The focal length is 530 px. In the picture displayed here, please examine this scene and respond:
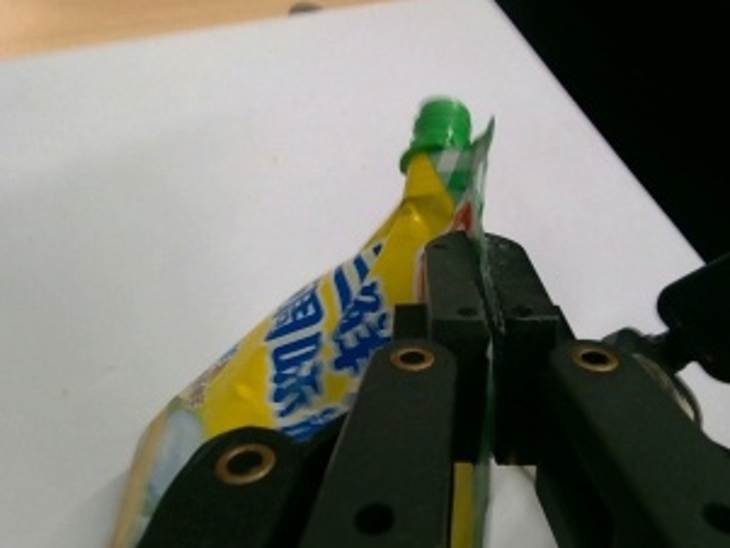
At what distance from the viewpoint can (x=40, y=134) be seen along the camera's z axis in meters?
0.270

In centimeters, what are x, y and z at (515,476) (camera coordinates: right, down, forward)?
(9.1, 12.2, 30.9)

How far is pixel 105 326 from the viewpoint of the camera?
0.246m

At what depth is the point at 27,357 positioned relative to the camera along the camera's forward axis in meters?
0.227

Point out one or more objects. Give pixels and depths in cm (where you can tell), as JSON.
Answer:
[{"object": "pouch", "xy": [316, 343], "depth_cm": 14.0}, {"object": "green cap", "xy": [440, 127]}]

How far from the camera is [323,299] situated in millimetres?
145

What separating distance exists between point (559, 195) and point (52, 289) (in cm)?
38.9

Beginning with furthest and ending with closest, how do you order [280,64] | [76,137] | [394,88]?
1. [394,88]
2. [280,64]
3. [76,137]

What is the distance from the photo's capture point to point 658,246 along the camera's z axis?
19.88 inches

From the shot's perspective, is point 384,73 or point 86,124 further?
point 384,73

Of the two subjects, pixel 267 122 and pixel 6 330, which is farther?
pixel 267 122

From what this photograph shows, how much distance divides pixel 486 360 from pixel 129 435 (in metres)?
0.198

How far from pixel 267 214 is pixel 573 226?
27.9 centimetres

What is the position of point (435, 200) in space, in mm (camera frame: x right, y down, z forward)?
(18, -19, 131)

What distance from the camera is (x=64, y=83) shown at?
28.9cm

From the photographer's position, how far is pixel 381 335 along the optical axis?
0.123 meters

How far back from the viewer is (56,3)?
0.333m

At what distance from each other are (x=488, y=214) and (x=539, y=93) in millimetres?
203
